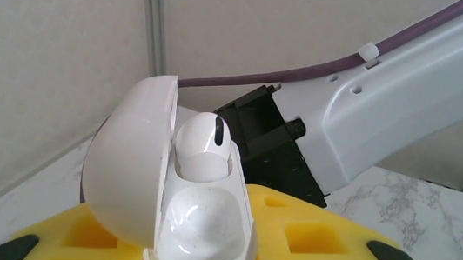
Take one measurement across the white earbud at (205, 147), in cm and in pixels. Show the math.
Physical size ≈ 1.4 cm
Opposite edges: (176, 147), (230, 147)
Size in pixels = 230 − 176 = 54 px
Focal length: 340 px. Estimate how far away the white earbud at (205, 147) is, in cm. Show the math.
Distance = focal length × physical size ÷ size in pixels = 340 × 1.4 ÷ 54 = 8.8 cm
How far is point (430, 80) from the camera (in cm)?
17.2
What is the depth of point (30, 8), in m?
0.562
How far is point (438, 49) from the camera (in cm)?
17.3
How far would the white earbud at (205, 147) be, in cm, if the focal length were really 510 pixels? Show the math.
Distance = focal length × physical size ÷ size in pixels = 510 × 1.4 ÷ 54 = 13.2 cm
